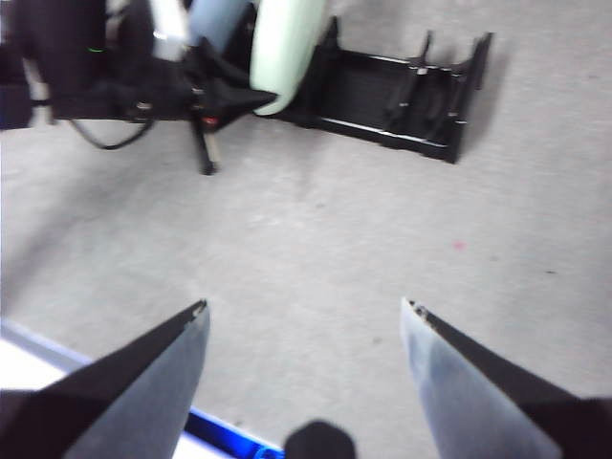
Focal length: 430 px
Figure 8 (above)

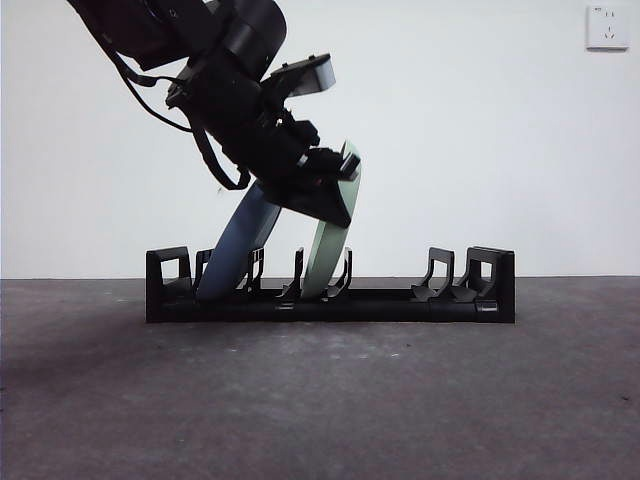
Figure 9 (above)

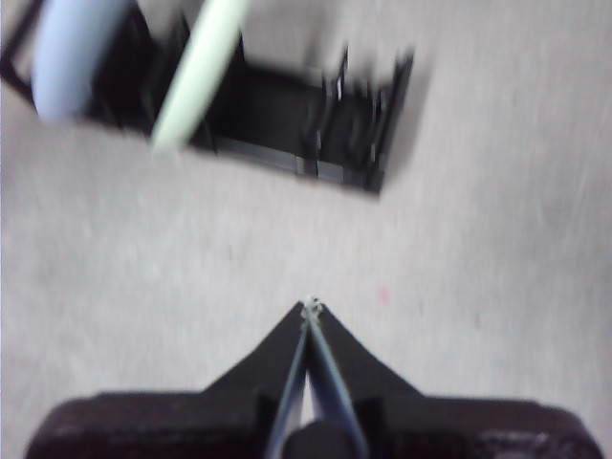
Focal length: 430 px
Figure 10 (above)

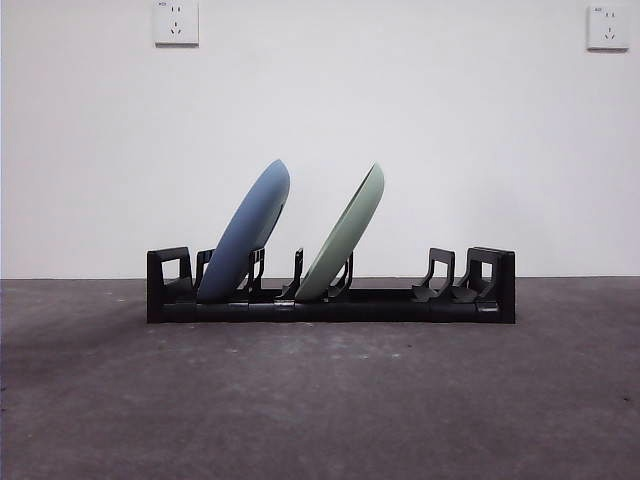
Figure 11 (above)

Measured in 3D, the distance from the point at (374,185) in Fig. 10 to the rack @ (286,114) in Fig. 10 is 13.2 centimeters.
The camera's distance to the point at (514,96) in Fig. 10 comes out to 47.5 centimeters.
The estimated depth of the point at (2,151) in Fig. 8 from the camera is 63.1 centimeters.
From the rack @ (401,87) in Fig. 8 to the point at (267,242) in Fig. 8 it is 24.8 centimeters.
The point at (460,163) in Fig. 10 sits 45.6 centimeters from the camera.
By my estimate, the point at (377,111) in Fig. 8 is 53.0 centimeters from the camera.
